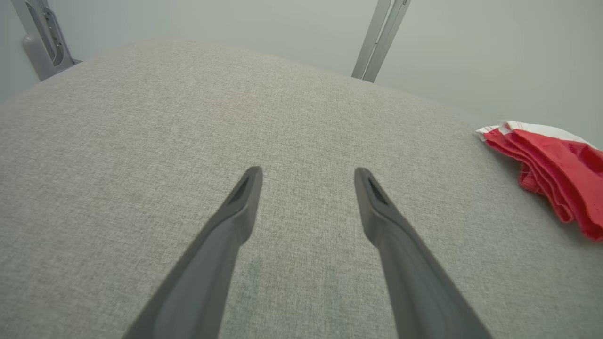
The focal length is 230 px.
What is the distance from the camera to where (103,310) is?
0.373 feet

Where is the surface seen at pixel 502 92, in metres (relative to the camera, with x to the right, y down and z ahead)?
(0.598, -0.201, 0.659)

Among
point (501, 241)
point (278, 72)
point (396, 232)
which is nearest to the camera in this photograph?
point (396, 232)

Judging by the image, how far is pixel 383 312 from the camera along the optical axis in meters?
0.141

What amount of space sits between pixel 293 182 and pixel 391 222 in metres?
0.121

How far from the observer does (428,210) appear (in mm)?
199

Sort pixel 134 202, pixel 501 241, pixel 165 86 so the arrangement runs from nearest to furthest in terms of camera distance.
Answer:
pixel 134 202 < pixel 501 241 < pixel 165 86

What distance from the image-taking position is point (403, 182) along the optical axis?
0.712ft

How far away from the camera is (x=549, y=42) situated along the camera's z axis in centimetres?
55.5

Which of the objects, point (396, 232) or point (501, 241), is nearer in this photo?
point (396, 232)

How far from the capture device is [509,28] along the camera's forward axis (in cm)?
55.3

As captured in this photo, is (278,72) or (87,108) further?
(278,72)

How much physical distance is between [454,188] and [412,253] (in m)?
0.200

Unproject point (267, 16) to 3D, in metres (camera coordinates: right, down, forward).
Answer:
(-0.094, -0.401, 0.629)

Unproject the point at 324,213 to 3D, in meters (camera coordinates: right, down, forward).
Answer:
(0.018, 0.041, 0.177)

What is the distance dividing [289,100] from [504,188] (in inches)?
10.29

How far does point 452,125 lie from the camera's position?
32.8 cm

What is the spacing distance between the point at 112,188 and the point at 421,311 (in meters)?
0.194

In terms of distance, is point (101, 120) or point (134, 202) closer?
point (134, 202)

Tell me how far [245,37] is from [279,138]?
585mm

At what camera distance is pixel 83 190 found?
15.2 cm

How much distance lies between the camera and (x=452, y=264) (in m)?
0.169

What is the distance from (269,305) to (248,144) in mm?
131
